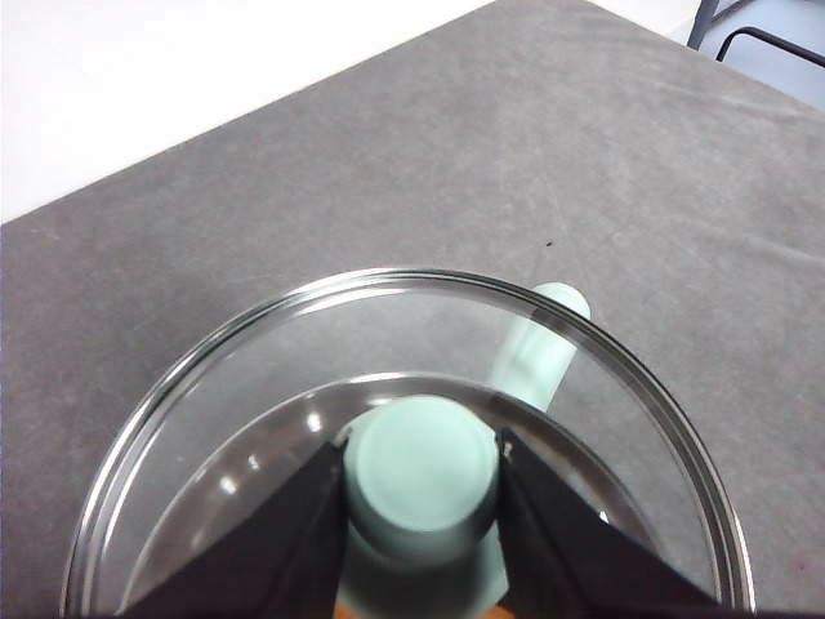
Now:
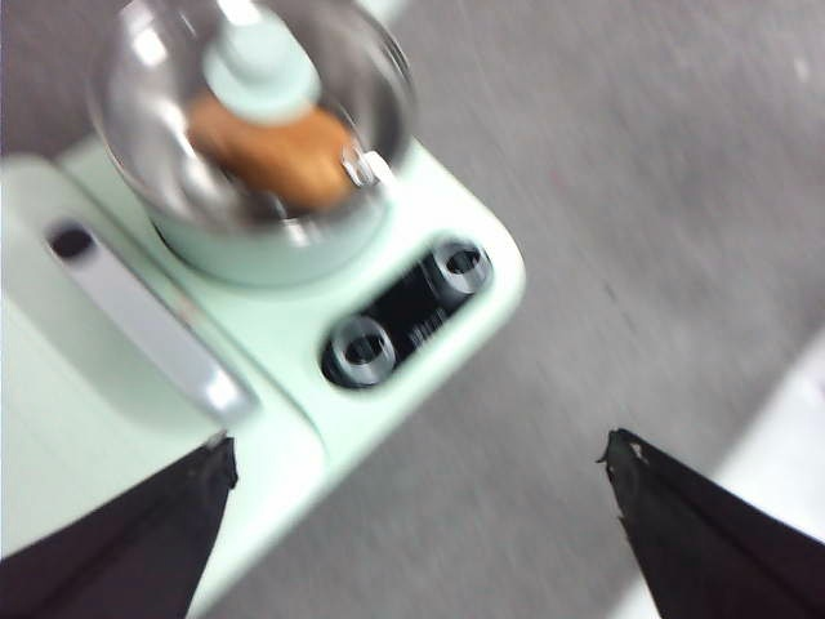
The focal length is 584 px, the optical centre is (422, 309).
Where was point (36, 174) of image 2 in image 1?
out of view
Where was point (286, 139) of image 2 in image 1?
out of view
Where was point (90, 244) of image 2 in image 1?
out of view
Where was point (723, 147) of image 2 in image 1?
out of view
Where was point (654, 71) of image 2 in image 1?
out of view
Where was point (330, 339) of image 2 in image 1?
out of view
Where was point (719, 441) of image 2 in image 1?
out of view
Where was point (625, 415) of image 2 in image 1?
out of view
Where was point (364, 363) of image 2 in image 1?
out of view
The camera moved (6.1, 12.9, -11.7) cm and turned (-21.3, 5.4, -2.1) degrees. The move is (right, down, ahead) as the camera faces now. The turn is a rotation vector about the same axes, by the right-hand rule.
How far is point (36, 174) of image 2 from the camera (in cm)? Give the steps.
Match in image 1: out of view, so can't triangulate
Depth by eye ≈ 32.1 cm
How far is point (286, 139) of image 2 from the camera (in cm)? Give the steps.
Match in image 1: out of view, so can't triangulate
Depth by eye ≈ 29.6 cm
